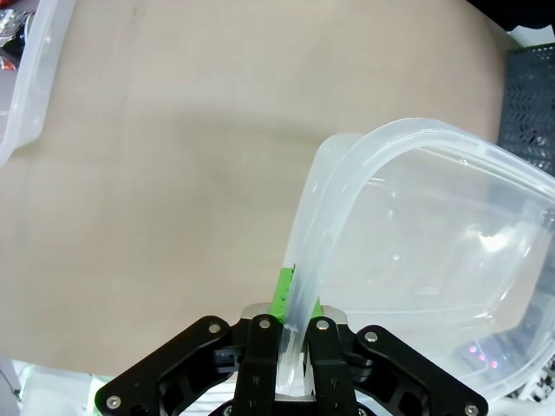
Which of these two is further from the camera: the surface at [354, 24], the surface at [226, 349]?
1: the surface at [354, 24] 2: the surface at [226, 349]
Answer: 1
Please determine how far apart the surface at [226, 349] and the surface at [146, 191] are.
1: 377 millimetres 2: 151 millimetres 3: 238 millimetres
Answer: 3
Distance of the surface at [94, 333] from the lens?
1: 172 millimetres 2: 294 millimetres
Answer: 2
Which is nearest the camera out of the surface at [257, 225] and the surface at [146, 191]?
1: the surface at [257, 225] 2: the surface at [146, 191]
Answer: 2
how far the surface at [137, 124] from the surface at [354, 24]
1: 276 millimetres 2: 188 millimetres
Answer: 1
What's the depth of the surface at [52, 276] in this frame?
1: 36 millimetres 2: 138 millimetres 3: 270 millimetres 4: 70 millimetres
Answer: 3
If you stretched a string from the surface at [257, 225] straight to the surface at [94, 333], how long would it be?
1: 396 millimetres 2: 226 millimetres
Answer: 2
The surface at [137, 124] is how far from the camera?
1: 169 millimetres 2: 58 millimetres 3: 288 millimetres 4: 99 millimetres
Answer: 3
